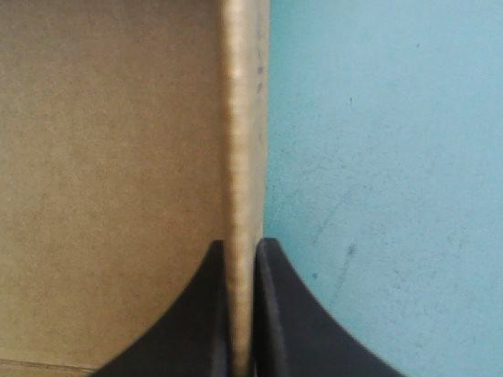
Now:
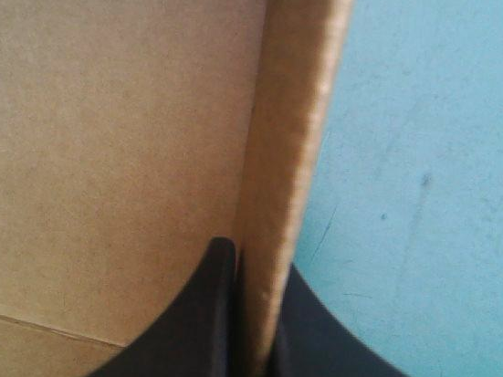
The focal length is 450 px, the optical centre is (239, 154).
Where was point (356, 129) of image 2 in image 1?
[301, 204]
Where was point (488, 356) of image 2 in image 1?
out of view
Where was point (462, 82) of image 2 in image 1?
[385, 178]
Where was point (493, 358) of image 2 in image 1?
out of view
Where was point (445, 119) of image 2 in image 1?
[371, 204]
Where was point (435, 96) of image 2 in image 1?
[364, 186]
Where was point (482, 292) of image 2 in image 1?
[388, 347]
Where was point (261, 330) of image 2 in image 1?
on the gripper
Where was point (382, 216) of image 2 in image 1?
[314, 275]
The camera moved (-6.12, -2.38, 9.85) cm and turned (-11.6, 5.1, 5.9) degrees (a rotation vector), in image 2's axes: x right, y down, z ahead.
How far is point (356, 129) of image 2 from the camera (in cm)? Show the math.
Same point in image 1: (301, 204)
Lens distortion: small
Corrected for the turn = (301, 204) rotated by (11.6, -5.1, -5.9) degrees = (261, 108)
Shift in x = 261 - 356 = -95 px
Pixels from centre = 261 - 239 = 22 px
Depth = (focal length * move right - pixels from centre * move ahead) / shift = (450 * (-6.12) - 22 * 9.85) / (-95) = (-2754 - 216.7) / (-95) = -2970.7 / (-95) = 31.3 cm
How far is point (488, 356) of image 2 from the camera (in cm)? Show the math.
Same point in image 1: out of view, so can't triangulate
Estimated depth ≈ 29.0 cm
